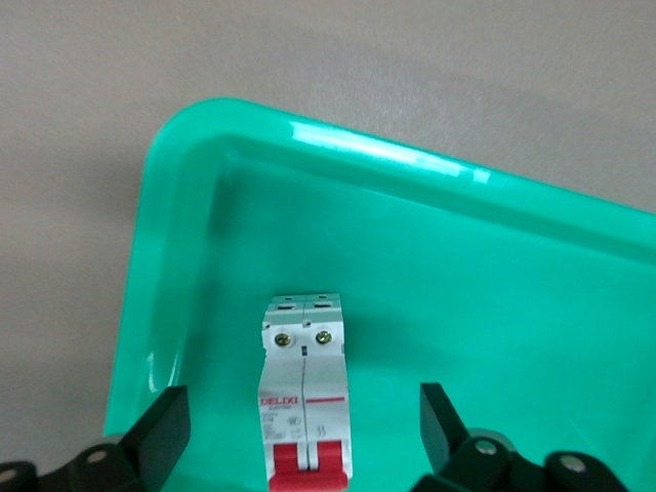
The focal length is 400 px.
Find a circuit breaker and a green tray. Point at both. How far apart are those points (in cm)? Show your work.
Circuit breaker: at (304, 396), depth: about 15.4 cm
Green tray: at (462, 309), depth: about 21.5 cm
Gap across the image: about 8.6 cm
Depth gap = 21.5 - 15.4 = 6.1 cm
Distance = sqrt(gap across the image^2 + depth gap^2) = sqrt(8.6^2 + 6.1^2) = 10.5 cm
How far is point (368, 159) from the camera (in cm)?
16.6
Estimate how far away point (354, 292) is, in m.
0.212
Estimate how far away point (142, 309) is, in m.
0.183
